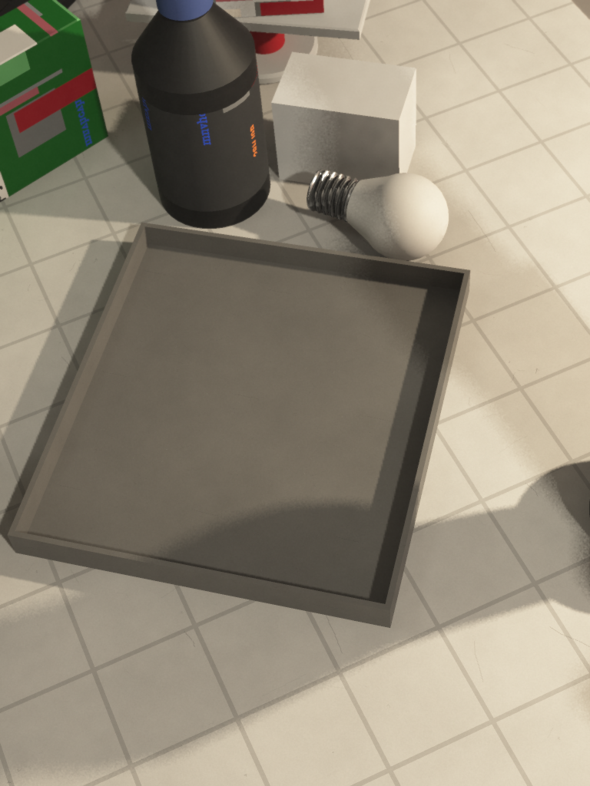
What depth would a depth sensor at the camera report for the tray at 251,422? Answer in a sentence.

Relative to the camera, the tray at 251,422 sits at a depth of 0.72 m.

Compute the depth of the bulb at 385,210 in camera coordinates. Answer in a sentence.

The bulb at 385,210 is at a depth of 0.75 m.

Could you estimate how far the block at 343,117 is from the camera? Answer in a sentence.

The camera depth at the block at 343,117 is 0.77 m.

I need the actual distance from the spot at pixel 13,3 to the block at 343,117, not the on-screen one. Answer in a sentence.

Measured in 3D, the distance from the spot at pixel 13,3 to the block at 343,117 is 0.29 m.

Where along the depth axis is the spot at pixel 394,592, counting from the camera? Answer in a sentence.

Seen from the camera, the spot at pixel 394,592 lies at a depth of 0.64 m.

